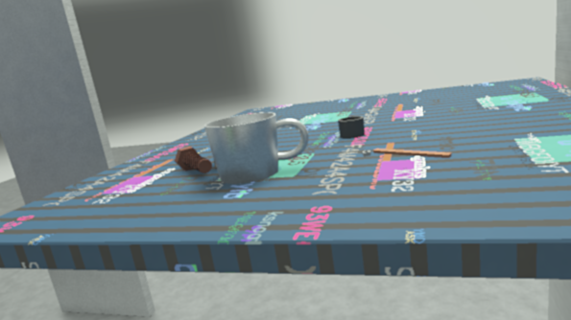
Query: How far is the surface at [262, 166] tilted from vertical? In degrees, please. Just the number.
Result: 7
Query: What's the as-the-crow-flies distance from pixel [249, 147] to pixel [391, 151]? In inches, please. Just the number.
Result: 7.1
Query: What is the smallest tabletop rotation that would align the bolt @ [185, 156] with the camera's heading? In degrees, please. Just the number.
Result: 29
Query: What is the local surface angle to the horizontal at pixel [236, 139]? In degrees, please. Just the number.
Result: 86
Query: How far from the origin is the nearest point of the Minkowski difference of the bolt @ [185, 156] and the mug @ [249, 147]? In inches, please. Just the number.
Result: 0.5
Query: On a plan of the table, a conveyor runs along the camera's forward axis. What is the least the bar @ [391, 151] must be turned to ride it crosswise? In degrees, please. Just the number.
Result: 45
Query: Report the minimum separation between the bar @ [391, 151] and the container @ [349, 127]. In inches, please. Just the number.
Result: 4.0
